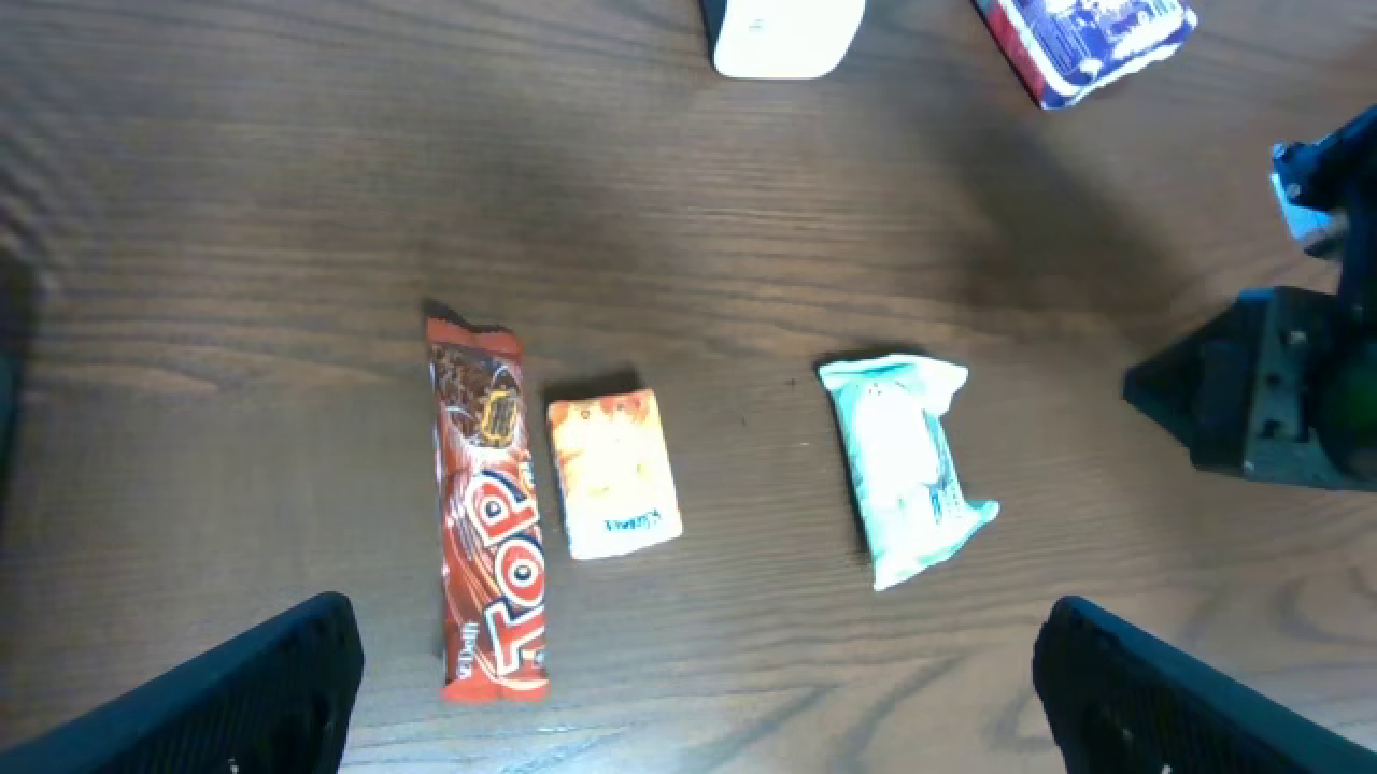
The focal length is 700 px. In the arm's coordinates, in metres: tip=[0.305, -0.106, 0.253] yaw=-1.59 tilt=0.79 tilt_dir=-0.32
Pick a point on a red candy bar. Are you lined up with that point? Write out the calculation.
Red candy bar: at (489, 517)
Where the gripper would land if lowered vertically: (538, 608)
Offset right in the picture ≈ -0.026 m
Offset up in the picture ≈ 0.041 m
Picture right, in the arm's axes = (cos(yaw), sin(yaw)) = (cos(-1.59), sin(-1.59)) = (-0.019, -1.000)
Picture up, in the arm's axes = (-sin(yaw), cos(yaw)) = (1.000, -0.019)
Move = offset right × picture right + offset up × picture up = -0.026 × (-0.019, -1.000) + 0.041 × (1.000, -0.019) = (0.041, 0.025) m
Target = tip + move = (0.305, -0.106) + (0.041, 0.025) = (0.346, -0.081) m
Distance to move = √(0.041² + 0.025²) = 0.048 m
Lined up (within 0.02 m)? 0.048 ≥ 0.02, so no
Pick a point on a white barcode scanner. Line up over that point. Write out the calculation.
White barcode scanner: at (777, 39)
Where the gripper would land if lowered vertically: (538, 608)
Offset right in the picture ≈ 0.116 m
Offset up in the picture ≈ 0.330 m
Picture right, in the arm's axes = (cos(yaw), sin(yaw)) = (cos(-1.59), sin(-1.59)) = (-0.019, -1.000)
Picture up, in the arm's axes = (-sin(yaw), cos(yaw)) = (1.000, -0.019)
Move = offset right × picture right + offset up × picture up = 0.116 × (-0.019, -1.000) + 0.330 × (1.000, -0.019) = (0.328, -0.122) m
Target = tip + move = (0.305, -0.106) + (0.328, -0.122) = (0.633, -0.228) m
Distance to move = √(0.328² + (-0.122)²) = 0.350 m
Already lined up (within 0.02 m)? 0.350 ≥ 0.02, so no
